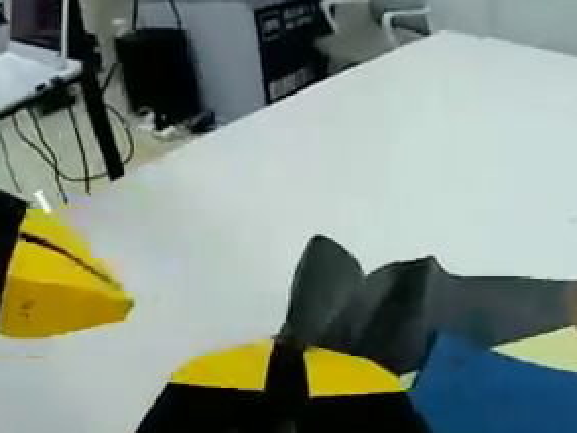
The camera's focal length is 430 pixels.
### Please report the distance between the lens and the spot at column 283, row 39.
around 2075 mm

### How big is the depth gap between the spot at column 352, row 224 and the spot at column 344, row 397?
around 308 mm

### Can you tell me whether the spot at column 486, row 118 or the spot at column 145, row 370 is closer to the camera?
the spot at column 145, row 370

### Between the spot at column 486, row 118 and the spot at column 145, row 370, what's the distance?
around 516 mm

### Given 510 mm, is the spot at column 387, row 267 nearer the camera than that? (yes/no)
yes

